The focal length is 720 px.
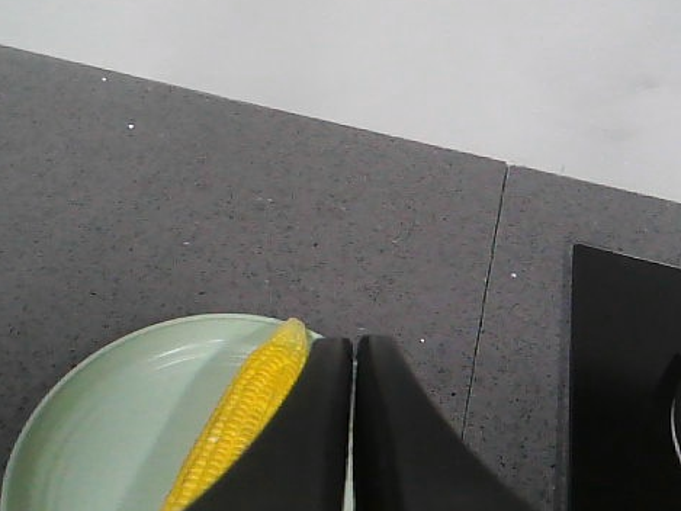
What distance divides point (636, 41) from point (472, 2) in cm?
13.1

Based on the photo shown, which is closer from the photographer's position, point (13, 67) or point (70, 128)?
point (70, 128)

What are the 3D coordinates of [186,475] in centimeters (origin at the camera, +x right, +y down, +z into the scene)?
(-7.0, 10.1, 34.0)

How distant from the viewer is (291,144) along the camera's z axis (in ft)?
2.093

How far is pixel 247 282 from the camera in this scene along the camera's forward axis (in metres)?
0.503

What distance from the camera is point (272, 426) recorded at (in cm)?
8.9

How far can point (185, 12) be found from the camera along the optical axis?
25.37 inches

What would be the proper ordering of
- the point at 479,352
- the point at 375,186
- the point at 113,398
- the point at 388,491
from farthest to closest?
the point at 375,186 → the point at 479,352 → the point at 113,398 → the point at 388,491

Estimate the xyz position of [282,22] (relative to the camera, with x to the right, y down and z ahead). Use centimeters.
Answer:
(-5.1, -20.6, 62.4)

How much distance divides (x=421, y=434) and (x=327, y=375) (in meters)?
0.019

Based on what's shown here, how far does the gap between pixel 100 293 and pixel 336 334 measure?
0.517ft

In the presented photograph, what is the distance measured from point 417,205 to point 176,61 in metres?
0.279

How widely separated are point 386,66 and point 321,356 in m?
0.548

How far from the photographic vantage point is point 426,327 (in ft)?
1.601

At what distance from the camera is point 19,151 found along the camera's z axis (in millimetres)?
593

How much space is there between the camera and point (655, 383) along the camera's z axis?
0.463 m

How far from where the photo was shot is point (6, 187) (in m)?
0.556

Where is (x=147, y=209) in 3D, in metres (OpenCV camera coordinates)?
(-0.147, -0.035, 0.553)

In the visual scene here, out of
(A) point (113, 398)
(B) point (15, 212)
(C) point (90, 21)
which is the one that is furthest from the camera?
(C) point (90, 21)

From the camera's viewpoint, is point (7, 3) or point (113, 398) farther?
point (7, 3)

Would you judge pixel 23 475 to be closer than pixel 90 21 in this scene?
Yes

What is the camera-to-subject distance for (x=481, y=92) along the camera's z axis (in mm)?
614

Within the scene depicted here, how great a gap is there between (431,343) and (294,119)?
287 millimetres
